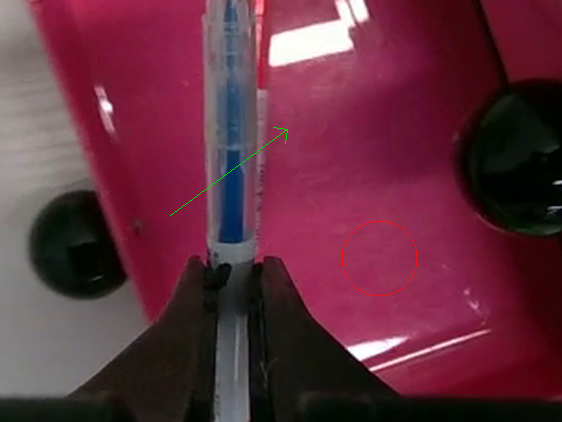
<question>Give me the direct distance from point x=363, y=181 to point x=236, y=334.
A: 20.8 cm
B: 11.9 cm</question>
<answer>B</answer>
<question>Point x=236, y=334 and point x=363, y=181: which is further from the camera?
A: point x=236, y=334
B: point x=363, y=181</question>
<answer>B</answer>
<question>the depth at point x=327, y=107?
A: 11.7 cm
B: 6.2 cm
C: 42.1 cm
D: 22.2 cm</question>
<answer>D</answer>
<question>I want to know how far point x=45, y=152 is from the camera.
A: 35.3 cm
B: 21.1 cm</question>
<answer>B</answer>
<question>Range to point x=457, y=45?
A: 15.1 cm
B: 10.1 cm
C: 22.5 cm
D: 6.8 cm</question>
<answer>C</answer>
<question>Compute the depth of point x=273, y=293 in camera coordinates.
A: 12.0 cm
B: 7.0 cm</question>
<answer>A</answer>
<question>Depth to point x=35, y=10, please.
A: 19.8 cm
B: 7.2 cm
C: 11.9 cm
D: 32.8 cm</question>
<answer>A</answer>
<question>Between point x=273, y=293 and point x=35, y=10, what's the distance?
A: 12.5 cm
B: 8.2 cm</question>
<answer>A</answer>
